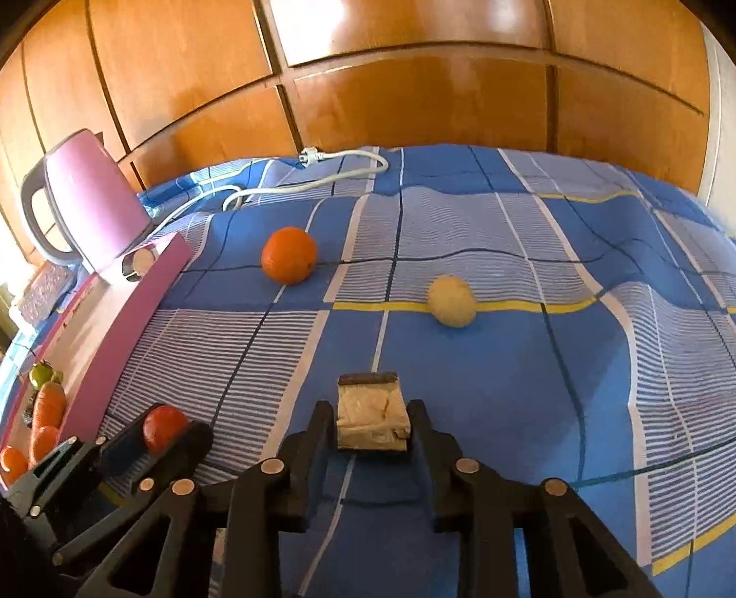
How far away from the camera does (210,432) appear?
0.120m

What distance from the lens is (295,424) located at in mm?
123

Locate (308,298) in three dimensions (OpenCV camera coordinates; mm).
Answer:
(-38, -1, 191)

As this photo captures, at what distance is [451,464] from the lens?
7.3 centimetres

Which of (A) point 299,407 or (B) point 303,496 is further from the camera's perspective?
(A) point 299,407

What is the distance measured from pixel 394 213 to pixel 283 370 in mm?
164

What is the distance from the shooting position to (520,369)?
124 mm

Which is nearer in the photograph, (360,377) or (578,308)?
(360,377)

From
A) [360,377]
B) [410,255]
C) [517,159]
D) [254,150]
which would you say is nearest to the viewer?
[360,377]

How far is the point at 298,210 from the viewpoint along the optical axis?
273 millimetres

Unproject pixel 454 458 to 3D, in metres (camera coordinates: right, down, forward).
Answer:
(0.026, 0.047, 0.077)

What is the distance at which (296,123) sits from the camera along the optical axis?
397 mm

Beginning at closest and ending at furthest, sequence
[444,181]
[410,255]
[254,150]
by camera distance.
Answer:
[410,255] → [444,181] → [254,150]

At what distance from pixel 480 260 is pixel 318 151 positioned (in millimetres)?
350

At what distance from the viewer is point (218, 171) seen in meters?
0.436

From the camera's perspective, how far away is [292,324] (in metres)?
0.174

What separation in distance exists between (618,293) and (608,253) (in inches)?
2.29

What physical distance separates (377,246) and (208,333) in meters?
0.135

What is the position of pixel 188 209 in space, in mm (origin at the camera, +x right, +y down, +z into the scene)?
(-277, -145, 392)

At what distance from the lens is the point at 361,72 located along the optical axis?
1.085ft

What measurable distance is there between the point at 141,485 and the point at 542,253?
9.76 inches

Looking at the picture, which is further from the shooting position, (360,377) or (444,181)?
(444,181)

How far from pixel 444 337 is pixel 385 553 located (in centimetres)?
10.4
